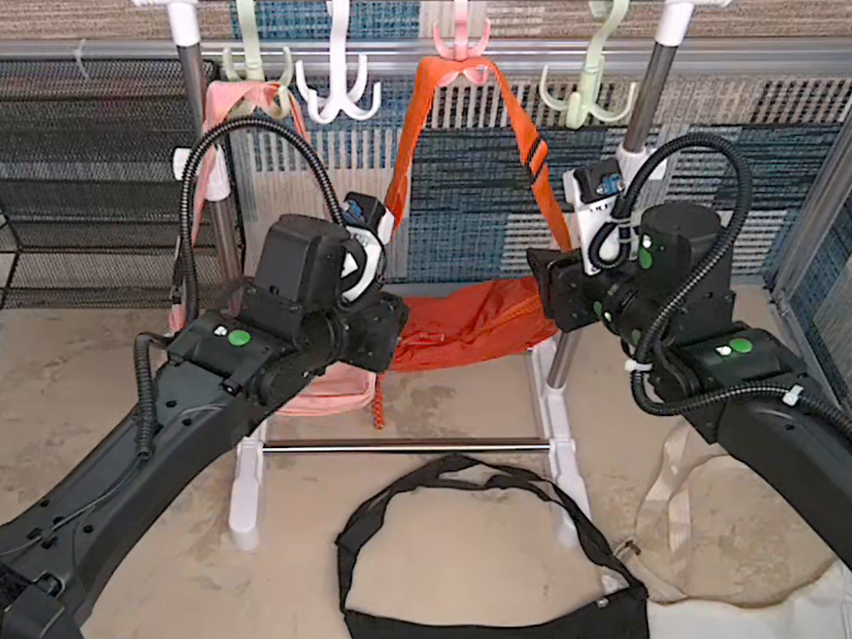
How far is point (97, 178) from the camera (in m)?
1.111
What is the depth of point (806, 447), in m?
0.534
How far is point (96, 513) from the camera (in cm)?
49.3
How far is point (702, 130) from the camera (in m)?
1.071
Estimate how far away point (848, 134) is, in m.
1.052
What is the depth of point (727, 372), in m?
0.586
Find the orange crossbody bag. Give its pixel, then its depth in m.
(437, 323), 0.995 m
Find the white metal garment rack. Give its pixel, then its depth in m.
(249, 450), 1.009 m
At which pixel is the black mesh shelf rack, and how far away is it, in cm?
(82, 161), 109.3 cm
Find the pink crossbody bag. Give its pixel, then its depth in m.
(336, 390), 0.934 m
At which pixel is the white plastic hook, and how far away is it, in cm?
(325, 109), 72.9 cm
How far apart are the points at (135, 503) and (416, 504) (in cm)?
53.4
